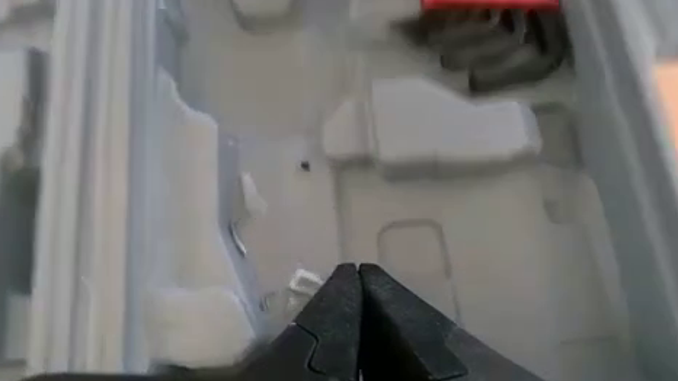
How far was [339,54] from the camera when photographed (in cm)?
14.4

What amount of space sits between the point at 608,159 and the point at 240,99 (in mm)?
100

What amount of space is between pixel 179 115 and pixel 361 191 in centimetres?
5.2

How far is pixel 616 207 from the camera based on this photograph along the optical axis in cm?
12.1

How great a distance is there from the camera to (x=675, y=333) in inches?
4.20

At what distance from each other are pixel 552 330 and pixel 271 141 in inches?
3.46

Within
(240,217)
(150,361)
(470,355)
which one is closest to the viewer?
(470,355)

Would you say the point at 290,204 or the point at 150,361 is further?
the point at 290,204

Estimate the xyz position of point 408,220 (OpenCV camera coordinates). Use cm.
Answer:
(1.8, 0.8, 12.6)

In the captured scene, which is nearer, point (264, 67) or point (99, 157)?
point (99, 157)

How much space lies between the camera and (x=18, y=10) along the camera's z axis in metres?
0.144

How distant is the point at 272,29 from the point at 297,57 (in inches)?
0.51

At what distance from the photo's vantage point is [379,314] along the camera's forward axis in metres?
0.082

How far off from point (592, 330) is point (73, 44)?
0.148 metres

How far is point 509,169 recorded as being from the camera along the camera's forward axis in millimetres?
129

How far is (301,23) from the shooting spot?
14.8 cm

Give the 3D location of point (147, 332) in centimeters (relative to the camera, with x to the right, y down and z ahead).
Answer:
(-4.3, 3.2, 10.2)

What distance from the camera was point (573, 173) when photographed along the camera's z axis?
0.130 meters

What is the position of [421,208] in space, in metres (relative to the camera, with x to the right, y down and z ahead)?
(0.021, 0.005, 0.127)

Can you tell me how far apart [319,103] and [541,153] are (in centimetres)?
6.3

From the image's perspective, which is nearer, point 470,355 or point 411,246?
point 470,355

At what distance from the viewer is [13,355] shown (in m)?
0.107

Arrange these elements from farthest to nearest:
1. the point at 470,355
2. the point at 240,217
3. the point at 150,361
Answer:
the point at 240,217
the point at 150,361
the point at 470,355
